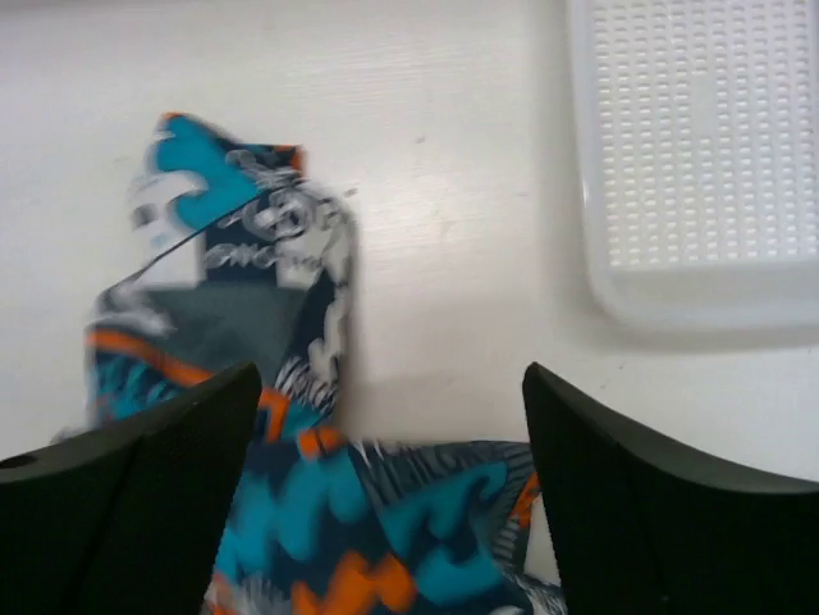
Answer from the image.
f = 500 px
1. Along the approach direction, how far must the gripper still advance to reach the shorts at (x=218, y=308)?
169 millimeters
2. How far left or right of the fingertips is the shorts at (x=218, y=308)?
144 millimeters to the left
